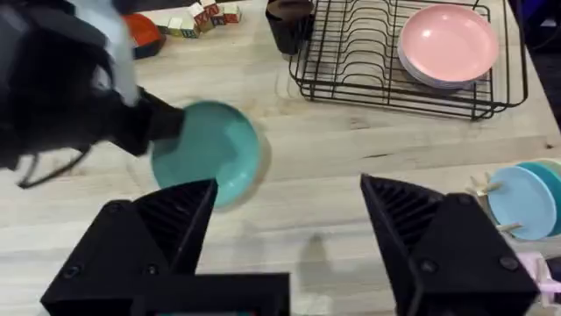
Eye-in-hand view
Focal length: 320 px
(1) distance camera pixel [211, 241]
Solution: about 575 mm
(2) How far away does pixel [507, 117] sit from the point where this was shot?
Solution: about 612 mm
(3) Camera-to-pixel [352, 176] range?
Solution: about 595 mm
